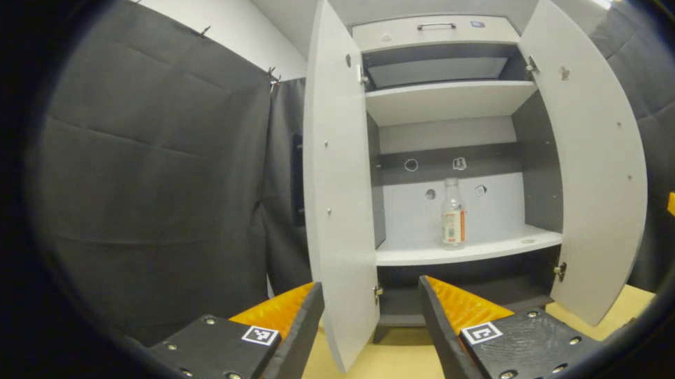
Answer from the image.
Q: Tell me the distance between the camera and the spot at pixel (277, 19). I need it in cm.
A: 173.2cm
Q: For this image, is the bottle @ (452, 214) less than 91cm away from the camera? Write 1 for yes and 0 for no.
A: 1
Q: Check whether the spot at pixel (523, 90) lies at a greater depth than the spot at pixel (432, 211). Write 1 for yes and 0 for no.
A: 0
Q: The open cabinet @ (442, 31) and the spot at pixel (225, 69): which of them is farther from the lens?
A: The spot at pixel (225, 69)
